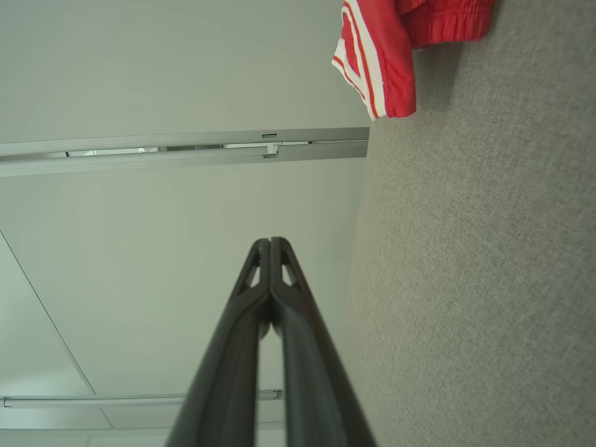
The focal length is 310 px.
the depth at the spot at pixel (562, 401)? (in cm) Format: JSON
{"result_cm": 14.8}
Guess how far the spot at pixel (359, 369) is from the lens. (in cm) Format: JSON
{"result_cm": 43.3}
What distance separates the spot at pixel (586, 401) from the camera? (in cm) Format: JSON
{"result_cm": 13.8}
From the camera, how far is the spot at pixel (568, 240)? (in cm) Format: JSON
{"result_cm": 14.0}
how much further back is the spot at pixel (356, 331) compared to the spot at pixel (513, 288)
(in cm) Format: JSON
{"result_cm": 26.8}
